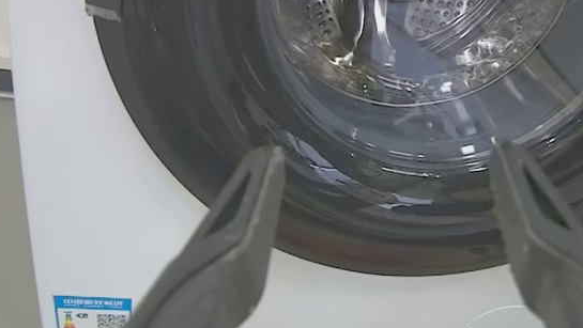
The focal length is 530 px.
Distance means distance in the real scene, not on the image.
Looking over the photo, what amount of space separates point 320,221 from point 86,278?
21.4 cm

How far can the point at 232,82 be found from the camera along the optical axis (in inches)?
14.77

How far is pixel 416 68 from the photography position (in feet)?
1.394

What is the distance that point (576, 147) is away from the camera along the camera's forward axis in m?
0.412

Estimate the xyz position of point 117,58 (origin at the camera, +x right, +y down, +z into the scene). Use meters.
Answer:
(-0.110, -0.068, 0.348)

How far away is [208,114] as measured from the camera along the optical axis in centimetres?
38.2

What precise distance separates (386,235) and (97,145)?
9.25 inches

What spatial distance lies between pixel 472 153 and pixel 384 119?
0.271 ft

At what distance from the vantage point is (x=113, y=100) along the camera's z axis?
39.5 centimetres

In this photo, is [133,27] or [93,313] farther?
[93,313]

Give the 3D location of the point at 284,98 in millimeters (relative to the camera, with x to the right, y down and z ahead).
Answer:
(-6, -49, 395)

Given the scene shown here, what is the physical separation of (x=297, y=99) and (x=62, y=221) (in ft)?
0.707

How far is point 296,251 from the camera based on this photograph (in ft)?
1.470

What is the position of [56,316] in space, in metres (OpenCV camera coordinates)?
(-0.206, 0.133, 0.529)

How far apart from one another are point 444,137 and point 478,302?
0.221 meters

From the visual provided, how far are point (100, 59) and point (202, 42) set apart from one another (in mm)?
74

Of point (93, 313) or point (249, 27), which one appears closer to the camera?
point (249, 27)

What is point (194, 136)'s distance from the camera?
388mm

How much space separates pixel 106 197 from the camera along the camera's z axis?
0.448 m

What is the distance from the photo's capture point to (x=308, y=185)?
42.1 centimetres
